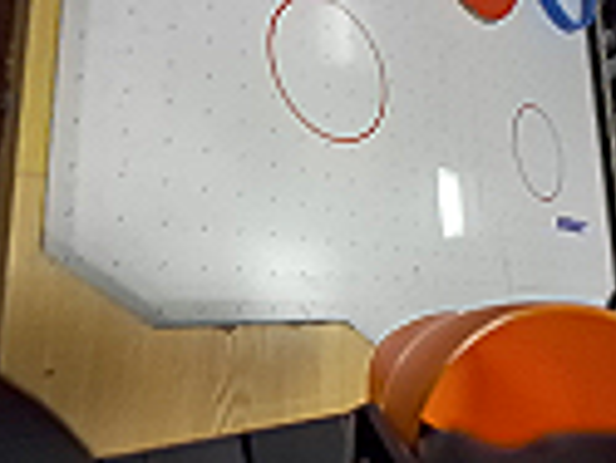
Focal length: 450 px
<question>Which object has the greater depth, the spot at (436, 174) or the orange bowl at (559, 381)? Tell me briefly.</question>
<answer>The spot at (436, 174) is the more distant one.</answer>
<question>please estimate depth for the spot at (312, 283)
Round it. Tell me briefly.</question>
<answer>It's about 13in away.</answer>
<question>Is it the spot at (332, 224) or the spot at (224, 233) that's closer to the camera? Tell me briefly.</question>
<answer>Should be the spot at (224, 233).</answer>
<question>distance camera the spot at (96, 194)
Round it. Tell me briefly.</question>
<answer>10in.</answer>
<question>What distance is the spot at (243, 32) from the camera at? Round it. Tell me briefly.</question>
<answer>That's 13in.</answer>
